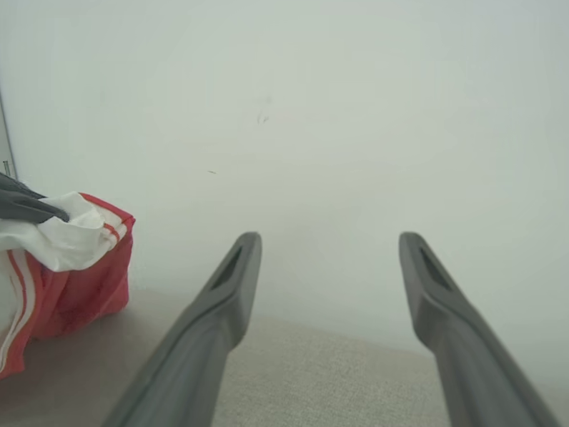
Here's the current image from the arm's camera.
Looking at this photo, what's the depth of the pale wall near (372, 111), in mm? Leave out the unit. 483
The surface at (379, 17) vs the surface at (326, 369), which is nearer the lens? surface at (326, 369)
What is the Euclidean distance between the surface at (175, 304) and the pale wall near (372, 111), in mm? Leave out the unit. 389
I want to know how far the surface at (175, 304) is from the camera. Give it in mm. Leave out the unit. 510
Where along the depth axis is the surface at (281, 0), counting from the camera, in mm? Leave out the unit. 517
What's the length of the vector from the surface at (372, 177) to the surface at (281, 0), in mm? Leave out the unit. 292
the surface at (549, 329) further than 200 mm from cam
Answer yes or no. yes
From this vantage point, how far off is the surface at (372, 177), in mm? Leave out the unit. 502
